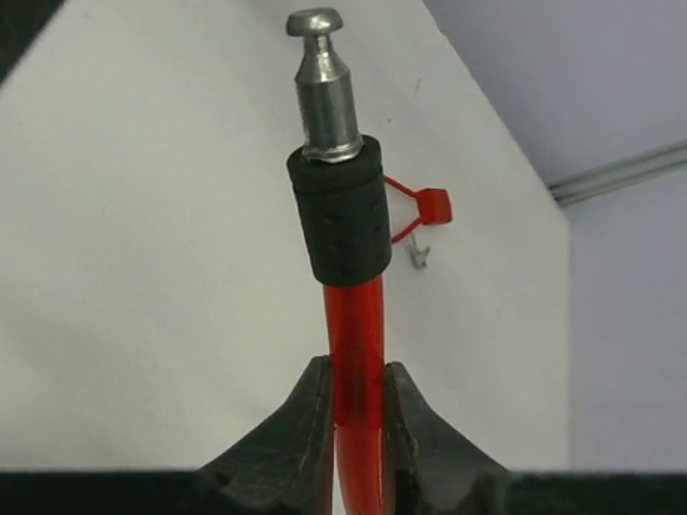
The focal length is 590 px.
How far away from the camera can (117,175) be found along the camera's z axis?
1.047 feet

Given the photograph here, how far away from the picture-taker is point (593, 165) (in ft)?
2.956

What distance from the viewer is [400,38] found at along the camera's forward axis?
61.3cm

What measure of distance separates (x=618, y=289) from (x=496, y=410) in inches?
13.03

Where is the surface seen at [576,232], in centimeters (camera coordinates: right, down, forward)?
(36.5, -3.8, 90.9)

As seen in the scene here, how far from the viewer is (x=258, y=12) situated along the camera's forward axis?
0.444 meters

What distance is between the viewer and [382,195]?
0.102 meters

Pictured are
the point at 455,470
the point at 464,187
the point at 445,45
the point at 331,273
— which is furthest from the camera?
the point at 445,45

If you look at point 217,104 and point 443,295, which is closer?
point 217,104

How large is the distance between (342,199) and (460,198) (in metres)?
0.557

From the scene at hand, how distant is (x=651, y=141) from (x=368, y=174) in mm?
880

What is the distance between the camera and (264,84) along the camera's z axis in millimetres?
430

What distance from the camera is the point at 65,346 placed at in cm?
27.4

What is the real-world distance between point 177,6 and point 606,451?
0.657 m

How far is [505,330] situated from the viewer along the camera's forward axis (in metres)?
0.653

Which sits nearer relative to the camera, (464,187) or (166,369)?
(166,369)

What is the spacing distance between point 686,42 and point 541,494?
84.5 centimetres

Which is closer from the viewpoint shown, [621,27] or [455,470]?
[455,470]

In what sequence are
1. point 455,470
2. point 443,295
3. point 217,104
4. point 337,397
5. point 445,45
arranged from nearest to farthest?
point 455,470, point 337,397, point 217,104, point 443,295, point 445,45

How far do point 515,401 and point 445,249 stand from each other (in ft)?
0.645

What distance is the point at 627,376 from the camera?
0.725m

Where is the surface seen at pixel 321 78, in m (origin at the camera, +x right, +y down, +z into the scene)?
(-0.003, -0.026, 0.087)

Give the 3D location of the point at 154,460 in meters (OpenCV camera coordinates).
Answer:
(-0.096, 0.103, 0.293)
